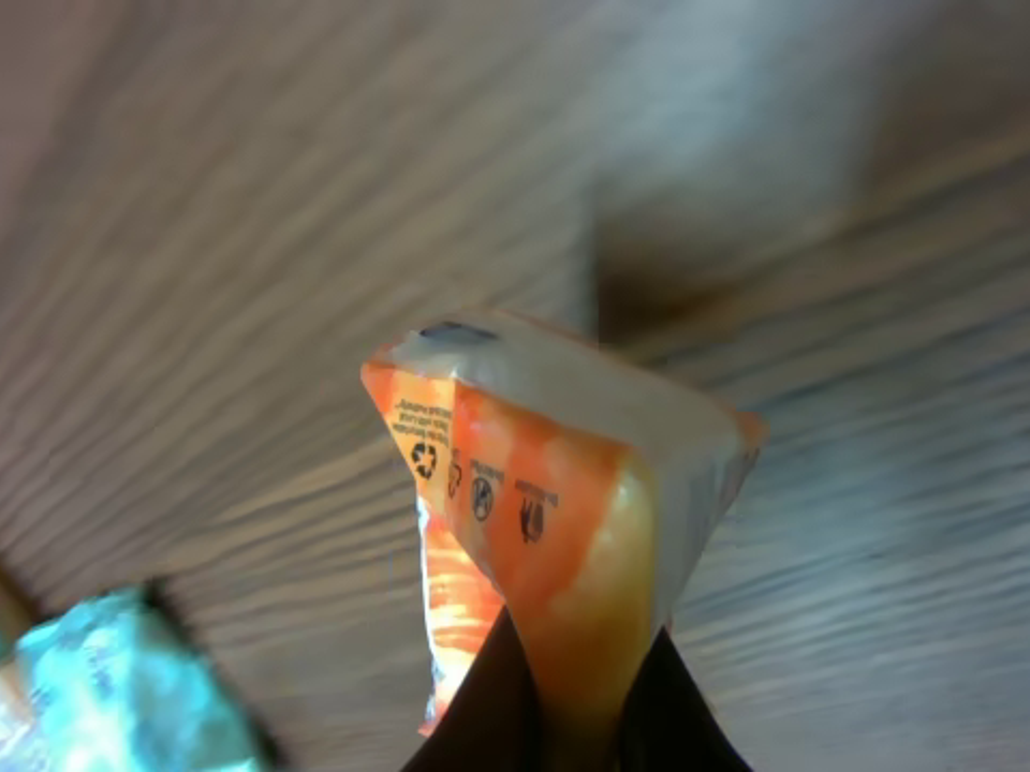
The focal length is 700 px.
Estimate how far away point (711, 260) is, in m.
0.145
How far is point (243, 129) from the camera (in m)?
0.165
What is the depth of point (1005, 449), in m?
0.143
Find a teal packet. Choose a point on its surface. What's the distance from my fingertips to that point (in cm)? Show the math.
Where the fingertips would meet: pixel (590, 638), depth ~ 9.5 cm
Teal packet: pixel (138, 715), depth ~ 24.1 cm
Ahead = object depth - fingertip depth = 24.1 - 9.5 = 14.6 cm
Right of the fingertips ~ -15.9 cm
Down from the fingertips ~ 8.1 cm
Straight-line distance = sqrt(ahead**2 + right**2 + down**2) = sqrt(14.6**2 + (-15.9)**2 + 8.1**2) = 23.1 cm
